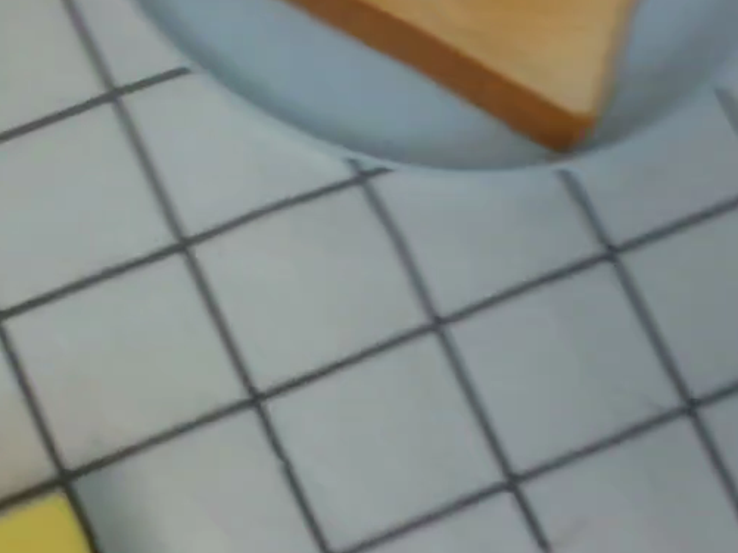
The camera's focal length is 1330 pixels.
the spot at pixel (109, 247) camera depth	0.31 meters.
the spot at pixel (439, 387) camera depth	0.32 meters.
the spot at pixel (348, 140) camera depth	0.33 meters.
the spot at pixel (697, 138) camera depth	0.35 meters.
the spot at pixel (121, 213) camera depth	0.31 meters.
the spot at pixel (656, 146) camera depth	0.35 meters.
